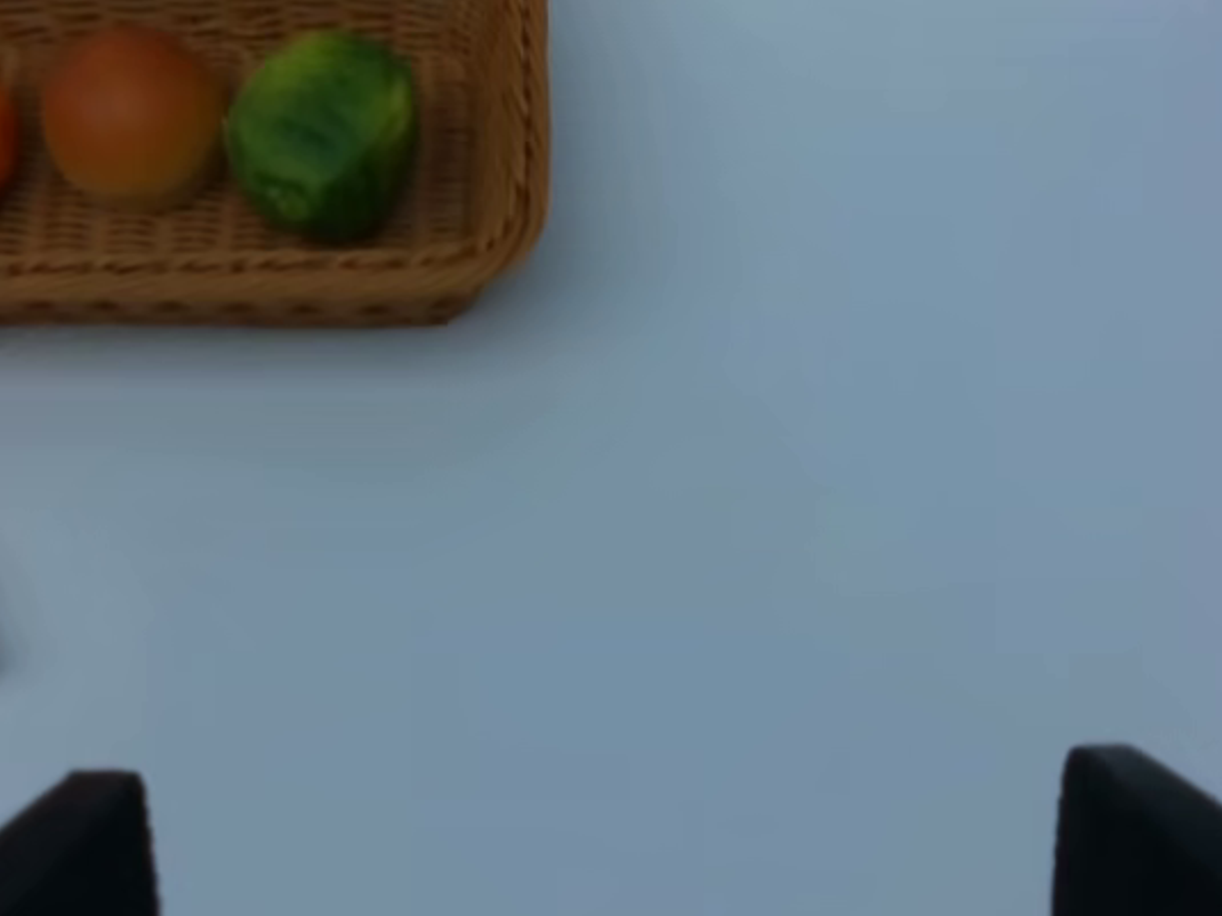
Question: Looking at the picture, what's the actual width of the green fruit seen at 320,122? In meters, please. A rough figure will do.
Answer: 0.06 meters wide.

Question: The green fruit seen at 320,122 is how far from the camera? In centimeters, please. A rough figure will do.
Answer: The camera is 47 centimeters from the green fruit seen at 320,122.

